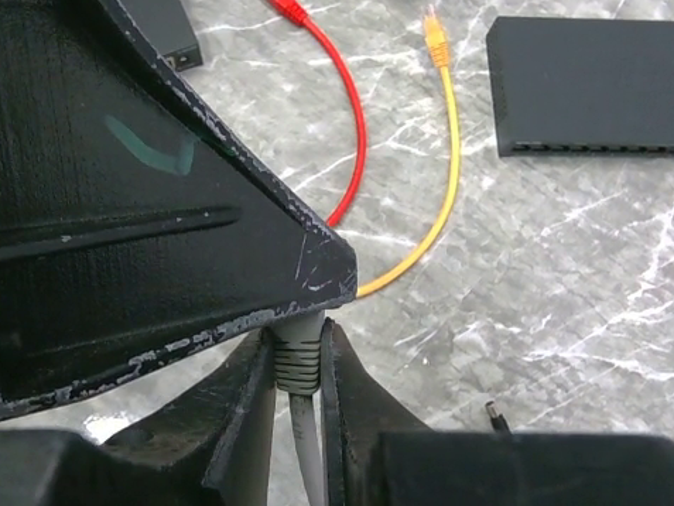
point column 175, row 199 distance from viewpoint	100 millimeters
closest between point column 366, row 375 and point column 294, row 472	point column 366, row 375
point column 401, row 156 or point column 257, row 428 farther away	point column 401, row 156
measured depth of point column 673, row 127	401 millimeters
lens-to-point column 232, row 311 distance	110 millimeters
